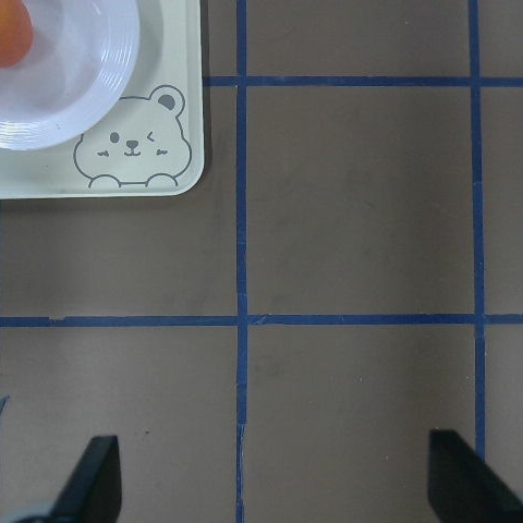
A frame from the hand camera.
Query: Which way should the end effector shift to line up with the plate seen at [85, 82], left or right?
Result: Left.
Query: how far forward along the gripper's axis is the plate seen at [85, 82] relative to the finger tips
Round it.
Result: Approximately 0.37 m.
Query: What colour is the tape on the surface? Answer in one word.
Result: Blue
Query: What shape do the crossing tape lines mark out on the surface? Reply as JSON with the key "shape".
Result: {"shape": "square"}
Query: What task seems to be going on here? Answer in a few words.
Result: Possibly moving a round item to or from a dish
